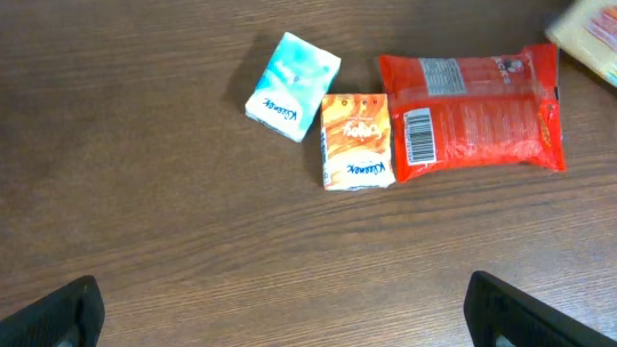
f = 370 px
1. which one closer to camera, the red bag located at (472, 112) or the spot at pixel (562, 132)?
The closer one is the red bag located at (472, 112).
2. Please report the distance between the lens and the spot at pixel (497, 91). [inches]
Depth: 12.1 in.
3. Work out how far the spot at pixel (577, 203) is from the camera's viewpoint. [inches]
Around 13.4 in.
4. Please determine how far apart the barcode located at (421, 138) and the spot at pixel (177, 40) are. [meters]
roughly 0.225 m
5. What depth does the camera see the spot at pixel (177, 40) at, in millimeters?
It's 321 mm away.
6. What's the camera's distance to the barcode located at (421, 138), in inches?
About 11.7 in.
